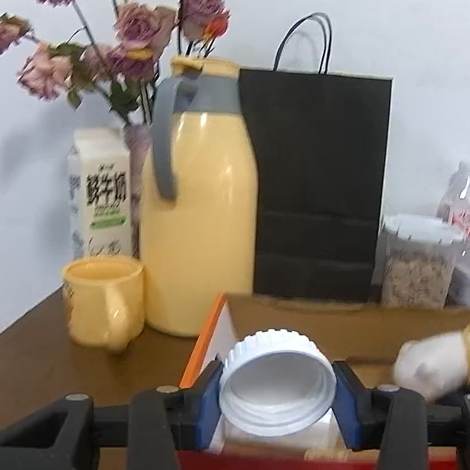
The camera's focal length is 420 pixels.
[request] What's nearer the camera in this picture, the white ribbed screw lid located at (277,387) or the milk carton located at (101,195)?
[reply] The white ribbed screw lid is nearer the lens.
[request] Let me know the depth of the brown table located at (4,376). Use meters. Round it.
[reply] Roughly 0.34 meters.
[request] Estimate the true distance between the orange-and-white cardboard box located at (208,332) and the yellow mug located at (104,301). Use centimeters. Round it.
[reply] Somewhere around 13 centimeters.
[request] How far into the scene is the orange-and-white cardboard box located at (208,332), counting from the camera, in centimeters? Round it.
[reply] I'd say 33 centimeters.
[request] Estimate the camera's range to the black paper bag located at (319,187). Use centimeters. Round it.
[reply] Maybe 56 centimeters.
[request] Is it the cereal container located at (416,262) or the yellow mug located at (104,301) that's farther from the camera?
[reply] That's the cereal container.
